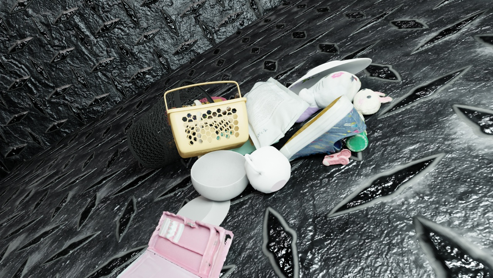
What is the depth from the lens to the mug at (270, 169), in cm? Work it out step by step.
Edges: (267, 146), (267, 193)
Real span parallel to the image plane ≈ 9.4 cm
Span in the image = 193 - 146 = 47 px
Focal length ≈ 350 px
Distance from the camera = focal length · real span / span in the image = 350 · 9.4 / 47 = 70.0 cm
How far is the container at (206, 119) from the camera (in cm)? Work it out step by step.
Edges: (170, 125), (246, 109)
Real span parallel to the image plane ≈ 18.8 cm
Span in the image = √((246 - 170)² + (125 - 109)²) = 78 px
Distance from the camera = focal length · real span / span in the image = 350 · 18.8 / 78 = 84.4 cm
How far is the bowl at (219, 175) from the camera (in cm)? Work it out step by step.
Edges: (190, 176), (247, 177)
Real span parallel to the image plane ≈ 12.9 cm
Span in the image = √((247 - 190)² + (177 - 176)²) = 57 px
Distance from the camera = focal length · real span / span in the image = 350 · 12.9 / 57 = 79.2 cm
